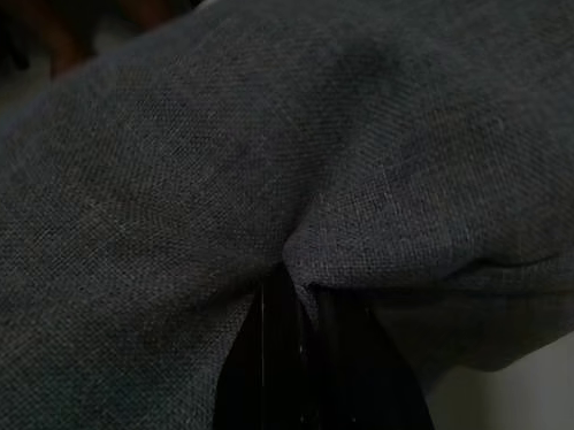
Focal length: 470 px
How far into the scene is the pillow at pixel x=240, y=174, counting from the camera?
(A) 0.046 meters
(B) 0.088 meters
B
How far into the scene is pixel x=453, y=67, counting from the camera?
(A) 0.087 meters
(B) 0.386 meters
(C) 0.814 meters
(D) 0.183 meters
A
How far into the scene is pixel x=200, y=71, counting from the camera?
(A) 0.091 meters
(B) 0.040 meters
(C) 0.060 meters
A
